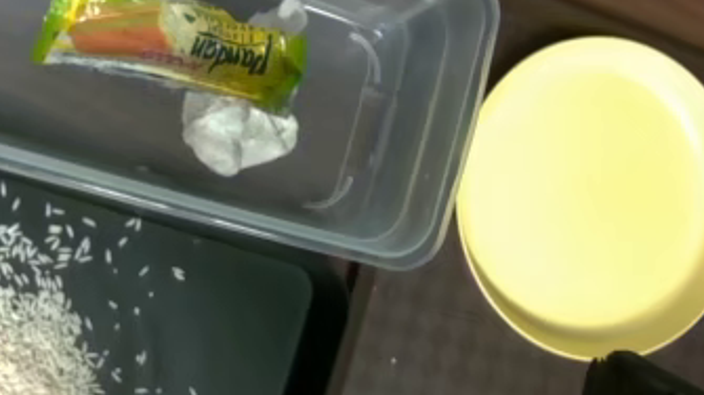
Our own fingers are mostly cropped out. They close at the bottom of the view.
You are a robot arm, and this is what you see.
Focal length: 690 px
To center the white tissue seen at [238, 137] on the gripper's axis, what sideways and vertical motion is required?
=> The gripper should go 22 millimeters to the left and 73 millimeters down.
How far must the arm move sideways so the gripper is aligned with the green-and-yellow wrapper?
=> It's 79 millimeters to the left.
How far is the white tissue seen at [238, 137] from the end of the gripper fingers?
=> Close to 253 millimeters.
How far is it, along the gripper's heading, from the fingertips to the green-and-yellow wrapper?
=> The green-and-yellow wrapper is 257 millimeters ahead.
